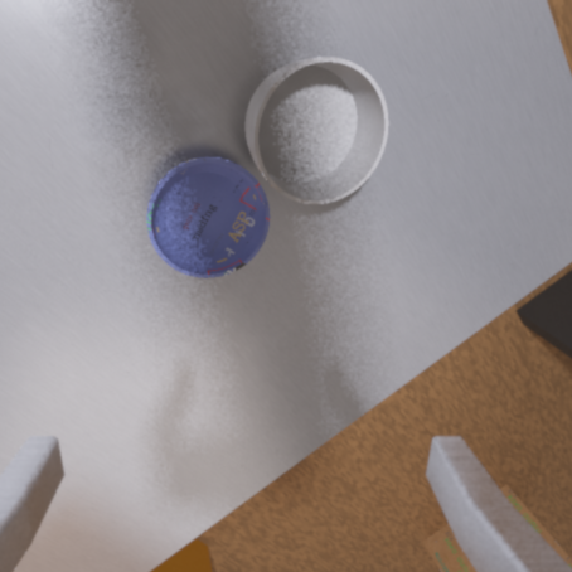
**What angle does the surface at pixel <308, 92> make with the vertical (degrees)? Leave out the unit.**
90

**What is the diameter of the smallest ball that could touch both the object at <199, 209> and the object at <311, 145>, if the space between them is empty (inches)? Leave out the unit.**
0.2

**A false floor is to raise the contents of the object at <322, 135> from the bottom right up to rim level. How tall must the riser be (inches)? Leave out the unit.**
1.6

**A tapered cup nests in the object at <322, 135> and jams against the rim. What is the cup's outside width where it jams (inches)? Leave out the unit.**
3.4

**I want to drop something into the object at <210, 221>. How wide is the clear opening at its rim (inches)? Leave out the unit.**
3.3

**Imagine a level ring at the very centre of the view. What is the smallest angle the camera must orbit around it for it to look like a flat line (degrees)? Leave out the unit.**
60

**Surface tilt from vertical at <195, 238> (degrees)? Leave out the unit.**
90

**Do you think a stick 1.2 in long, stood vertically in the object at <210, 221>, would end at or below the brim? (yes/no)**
No.

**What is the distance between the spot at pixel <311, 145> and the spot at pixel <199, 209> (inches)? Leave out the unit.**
3.8

